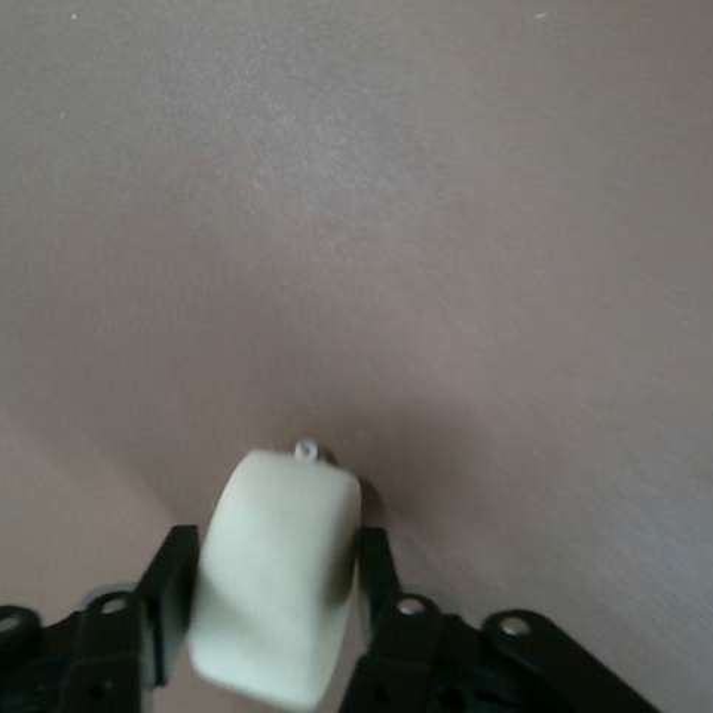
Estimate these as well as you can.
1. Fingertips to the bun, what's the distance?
1.4in.
